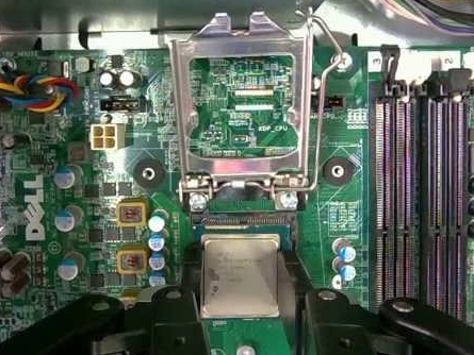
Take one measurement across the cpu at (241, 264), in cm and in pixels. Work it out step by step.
Actual span ≈ 3.2 cm
Edges: (241, 234), (241, 318)
Apparent span = 318 - 234 = 84 px
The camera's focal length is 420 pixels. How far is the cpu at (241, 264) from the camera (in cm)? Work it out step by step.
Depth = focal length · actual span / apparent span = 420 · 3.2 / 84 = 16.0 cm
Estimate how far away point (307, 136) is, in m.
0.150
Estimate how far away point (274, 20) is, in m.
0.159
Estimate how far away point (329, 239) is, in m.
0.169
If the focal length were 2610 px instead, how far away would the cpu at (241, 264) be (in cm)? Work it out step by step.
Depth = focal length · actual span / apparent span = 2610 · 3.2 / 84 = 99.4 cm
